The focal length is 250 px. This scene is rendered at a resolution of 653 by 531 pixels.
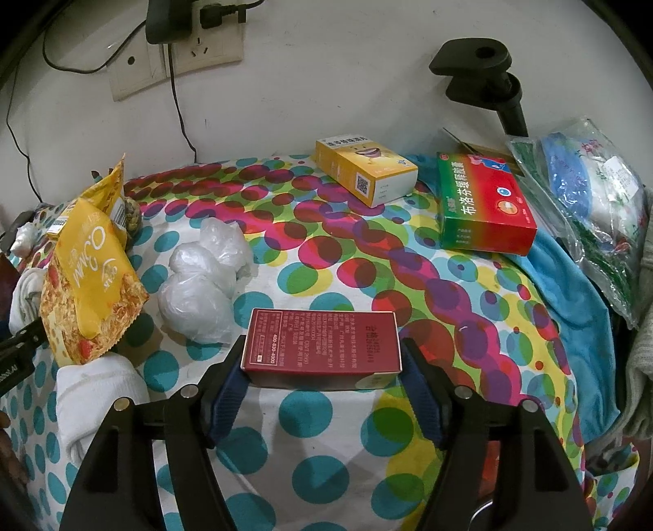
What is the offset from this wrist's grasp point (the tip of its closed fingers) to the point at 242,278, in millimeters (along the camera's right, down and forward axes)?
(-55, -36, 20)

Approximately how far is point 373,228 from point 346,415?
127 mm

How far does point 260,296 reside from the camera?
0.466 feet

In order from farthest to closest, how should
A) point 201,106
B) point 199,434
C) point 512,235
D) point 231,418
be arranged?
1. point 201,106
2. point 512,235
3. point 231,418
4. point 199,434

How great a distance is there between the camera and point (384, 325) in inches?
4.19

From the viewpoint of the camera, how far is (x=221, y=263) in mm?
120

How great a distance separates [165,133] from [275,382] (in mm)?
294

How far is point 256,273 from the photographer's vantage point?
152 mm

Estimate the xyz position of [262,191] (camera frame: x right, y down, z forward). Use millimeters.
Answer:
(-60, -75, 208)

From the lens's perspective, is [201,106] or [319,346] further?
[201,106]

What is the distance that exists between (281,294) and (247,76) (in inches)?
8.64

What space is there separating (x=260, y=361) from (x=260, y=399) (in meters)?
0.027

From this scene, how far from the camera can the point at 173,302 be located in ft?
0.332

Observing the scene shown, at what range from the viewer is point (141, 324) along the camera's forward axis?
12.4 centimetres

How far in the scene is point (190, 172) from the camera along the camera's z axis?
239mm

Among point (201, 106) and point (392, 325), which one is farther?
point (201, 106)

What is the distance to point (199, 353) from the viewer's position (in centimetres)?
11.8

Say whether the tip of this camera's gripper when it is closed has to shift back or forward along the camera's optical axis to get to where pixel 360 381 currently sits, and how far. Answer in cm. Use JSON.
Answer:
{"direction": "back", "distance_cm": 2.9}

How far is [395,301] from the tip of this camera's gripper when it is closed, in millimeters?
44

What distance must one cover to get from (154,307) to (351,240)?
0.139 meters

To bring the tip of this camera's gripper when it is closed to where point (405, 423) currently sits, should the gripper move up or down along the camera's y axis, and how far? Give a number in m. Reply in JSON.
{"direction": "down", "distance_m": 0.032}

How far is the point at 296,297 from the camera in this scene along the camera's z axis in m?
0.142

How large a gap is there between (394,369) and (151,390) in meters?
0.125

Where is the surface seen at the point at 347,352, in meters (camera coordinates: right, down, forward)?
(0.007, 0.030, 0.098)

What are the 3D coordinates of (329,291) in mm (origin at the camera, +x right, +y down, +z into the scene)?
(0, 8, 146)

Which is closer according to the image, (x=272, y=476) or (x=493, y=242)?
(x=272, y=476)

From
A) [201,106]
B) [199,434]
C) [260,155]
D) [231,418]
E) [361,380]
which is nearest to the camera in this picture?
[199,434]
